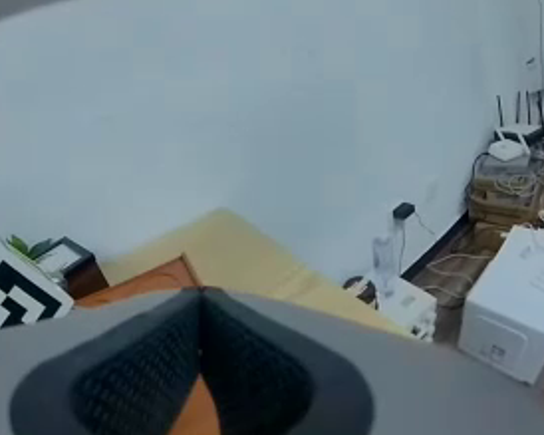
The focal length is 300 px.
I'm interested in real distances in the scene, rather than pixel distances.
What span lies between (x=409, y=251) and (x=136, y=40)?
1393 mm

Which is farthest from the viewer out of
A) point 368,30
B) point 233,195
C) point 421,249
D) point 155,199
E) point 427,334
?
point 421,249

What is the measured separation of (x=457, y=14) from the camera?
1200 mm

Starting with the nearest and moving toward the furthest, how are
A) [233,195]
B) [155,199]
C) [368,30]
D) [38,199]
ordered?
[38,199]
[155,199]
[233,195]
[368,30]

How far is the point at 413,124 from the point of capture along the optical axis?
116.3cm

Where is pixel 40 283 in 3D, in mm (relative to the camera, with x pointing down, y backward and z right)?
(55, -174, -156)

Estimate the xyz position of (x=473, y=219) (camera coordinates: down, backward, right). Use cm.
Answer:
(5.1, -155.1, 107.4)

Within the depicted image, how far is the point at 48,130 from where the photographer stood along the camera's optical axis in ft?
1.63

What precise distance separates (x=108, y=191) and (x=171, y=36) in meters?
0.39

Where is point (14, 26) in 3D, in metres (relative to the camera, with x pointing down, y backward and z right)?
(-0.367, -0.376, -0.511)

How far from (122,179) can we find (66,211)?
0.15 metres

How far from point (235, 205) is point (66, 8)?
637 mm

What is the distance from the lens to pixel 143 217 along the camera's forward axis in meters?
0.68

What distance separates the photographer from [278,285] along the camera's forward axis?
50.2cm

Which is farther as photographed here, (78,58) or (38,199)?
(38,199)

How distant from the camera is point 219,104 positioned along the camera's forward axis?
27.12 inches

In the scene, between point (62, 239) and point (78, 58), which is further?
point (62, 239)

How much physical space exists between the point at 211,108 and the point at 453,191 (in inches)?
54.78

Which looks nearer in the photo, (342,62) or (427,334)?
(342,62)

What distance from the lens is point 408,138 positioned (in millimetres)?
1162

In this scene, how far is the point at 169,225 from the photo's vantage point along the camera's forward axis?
28.65 inches

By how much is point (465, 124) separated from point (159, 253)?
1.57 m

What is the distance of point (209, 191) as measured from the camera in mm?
756
